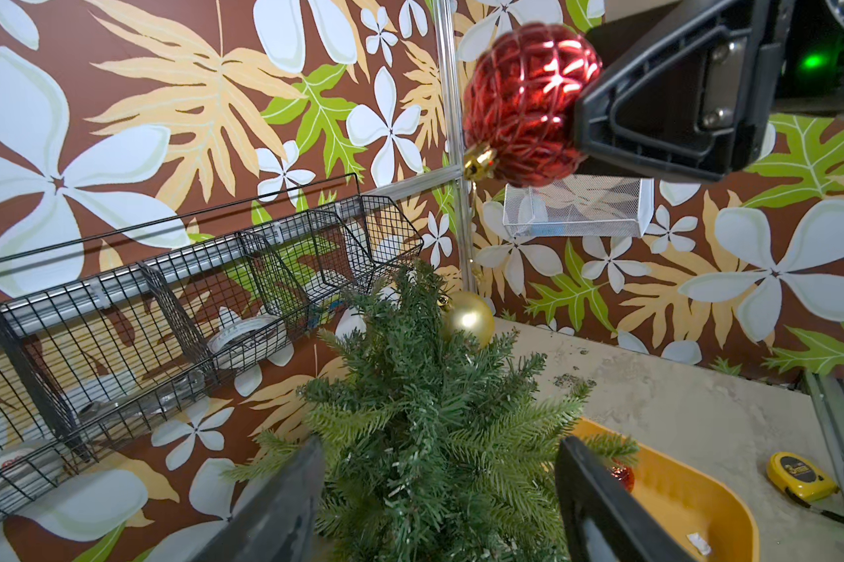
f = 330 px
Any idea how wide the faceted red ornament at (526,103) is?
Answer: 4.0 centimeters
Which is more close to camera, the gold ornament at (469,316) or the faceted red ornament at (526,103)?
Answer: The faceted red ornament
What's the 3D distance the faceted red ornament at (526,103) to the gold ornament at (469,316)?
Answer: 20.1 centimeters
